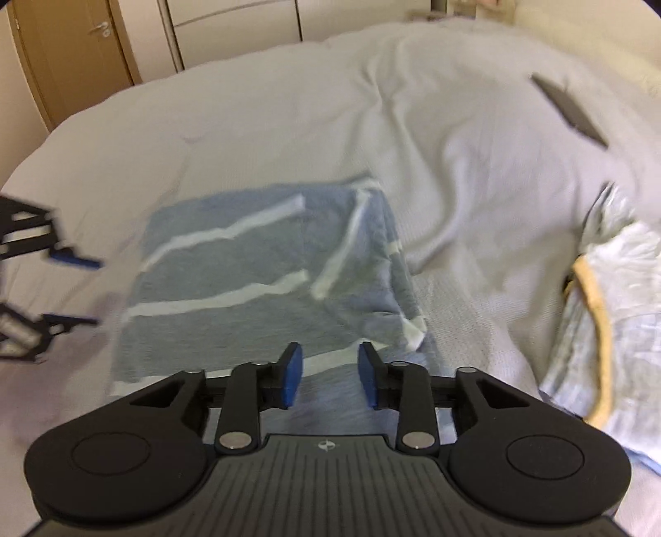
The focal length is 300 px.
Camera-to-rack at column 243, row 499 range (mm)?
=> rack not found
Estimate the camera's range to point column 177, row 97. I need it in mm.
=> 503
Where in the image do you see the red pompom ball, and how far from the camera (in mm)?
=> not visible
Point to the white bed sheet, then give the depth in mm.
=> column 289, row 124, 362 millimeters
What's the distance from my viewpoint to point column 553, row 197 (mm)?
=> 233
